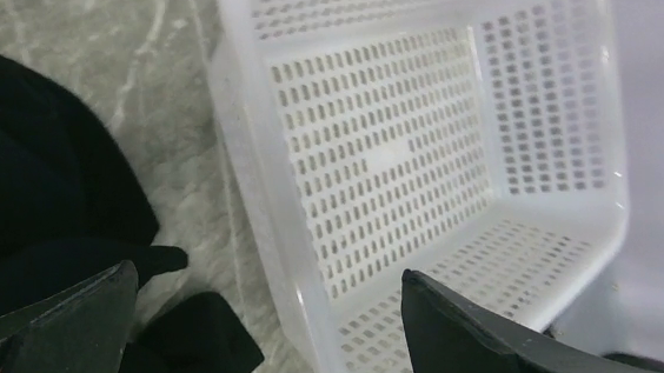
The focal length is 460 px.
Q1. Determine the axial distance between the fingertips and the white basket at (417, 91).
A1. ~257mm

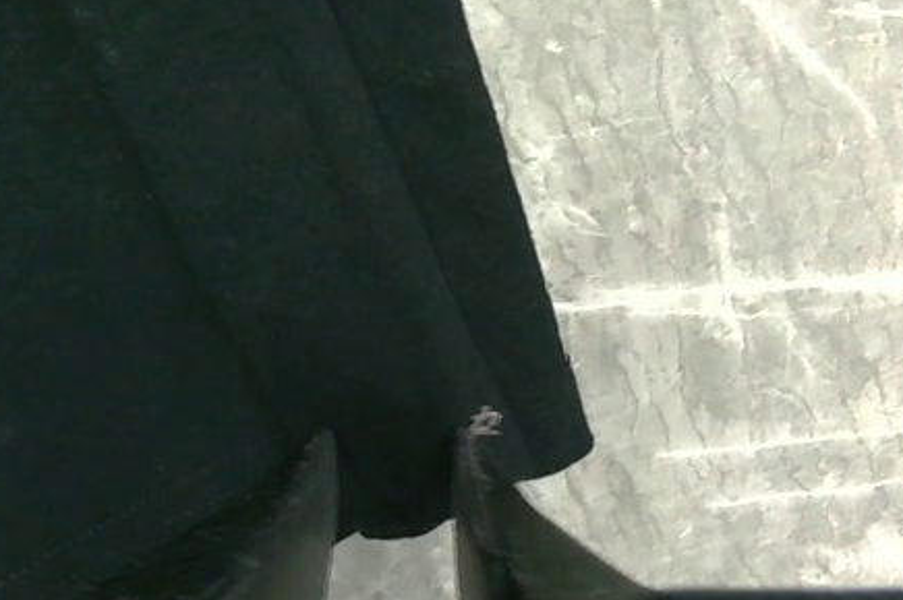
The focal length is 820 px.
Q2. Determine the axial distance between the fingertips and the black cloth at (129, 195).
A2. ~29mm

